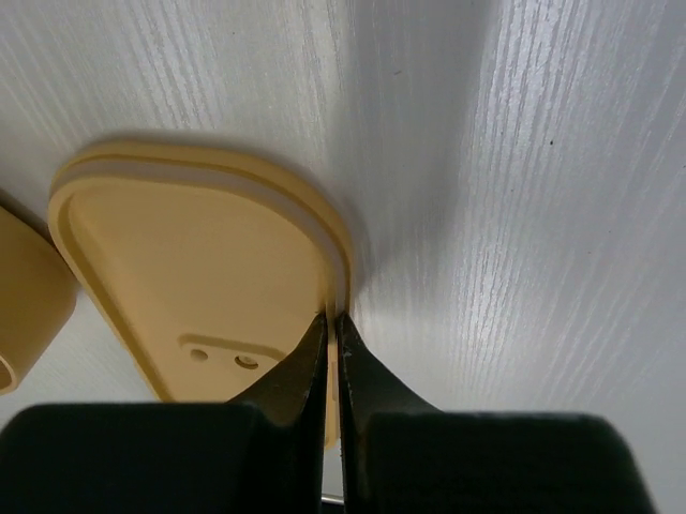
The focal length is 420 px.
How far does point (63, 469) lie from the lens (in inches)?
1.23

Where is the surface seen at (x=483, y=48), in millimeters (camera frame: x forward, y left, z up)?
(85, -29, 43)

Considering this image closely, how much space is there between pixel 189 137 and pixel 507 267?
0.322 feet

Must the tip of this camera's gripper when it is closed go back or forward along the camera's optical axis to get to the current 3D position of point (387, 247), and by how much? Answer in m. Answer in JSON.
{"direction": "back", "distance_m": 0.021}

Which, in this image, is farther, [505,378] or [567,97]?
[505,378]

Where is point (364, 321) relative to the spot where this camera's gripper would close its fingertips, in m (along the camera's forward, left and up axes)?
(0.008, -0.012, -0.003)

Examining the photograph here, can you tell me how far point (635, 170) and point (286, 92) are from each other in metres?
0.084

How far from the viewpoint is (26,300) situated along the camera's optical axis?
0.137 meters

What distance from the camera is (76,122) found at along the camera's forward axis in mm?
116

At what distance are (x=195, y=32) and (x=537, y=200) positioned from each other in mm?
91

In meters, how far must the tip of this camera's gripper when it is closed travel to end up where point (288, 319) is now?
0.015

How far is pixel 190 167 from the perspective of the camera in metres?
0.113

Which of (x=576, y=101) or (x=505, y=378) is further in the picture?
(x=505, y=378)

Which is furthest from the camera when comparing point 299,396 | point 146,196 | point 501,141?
point 146,196

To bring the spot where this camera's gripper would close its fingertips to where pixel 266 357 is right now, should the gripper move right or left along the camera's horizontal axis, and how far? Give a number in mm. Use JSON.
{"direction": "left", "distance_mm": 27}

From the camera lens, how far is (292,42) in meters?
0.090

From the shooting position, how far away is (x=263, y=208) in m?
0.113

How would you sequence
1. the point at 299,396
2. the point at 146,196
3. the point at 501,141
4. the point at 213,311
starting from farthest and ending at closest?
the point at 213,311
the point at 146,196
the point at 501,141
the point at 299,396

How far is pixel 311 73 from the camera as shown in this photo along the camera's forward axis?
0.094 meters

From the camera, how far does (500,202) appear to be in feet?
0.361

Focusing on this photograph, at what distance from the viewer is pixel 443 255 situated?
12.6 centimetres

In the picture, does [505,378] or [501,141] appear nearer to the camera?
[501,141]

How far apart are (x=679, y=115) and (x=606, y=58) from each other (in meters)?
0.021

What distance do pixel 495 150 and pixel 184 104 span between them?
0.078m

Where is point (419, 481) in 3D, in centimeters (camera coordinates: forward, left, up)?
(3.1, -0.6, -1.6)

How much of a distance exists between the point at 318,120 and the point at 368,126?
1.2cm

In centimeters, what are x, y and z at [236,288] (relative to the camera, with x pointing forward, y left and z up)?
(14.3, 3.6, -1.0)
